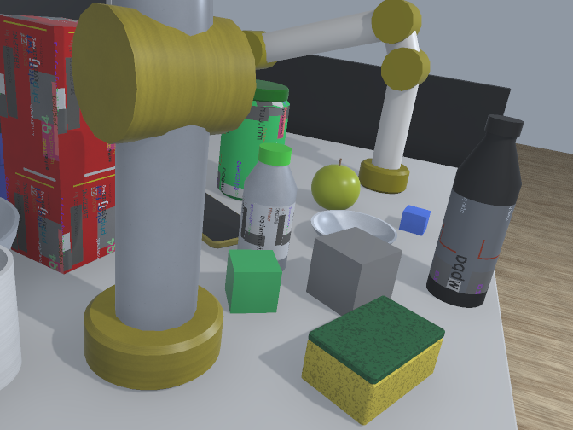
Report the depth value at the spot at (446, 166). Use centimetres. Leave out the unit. 96.2
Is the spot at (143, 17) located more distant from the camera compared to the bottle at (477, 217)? no
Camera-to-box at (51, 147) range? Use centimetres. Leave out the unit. 40.3
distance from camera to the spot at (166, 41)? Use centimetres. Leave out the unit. 25.8
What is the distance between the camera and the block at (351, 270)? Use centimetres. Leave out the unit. 42.1
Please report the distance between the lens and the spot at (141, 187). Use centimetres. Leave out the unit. 29.3
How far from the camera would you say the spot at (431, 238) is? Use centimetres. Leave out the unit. 62.6
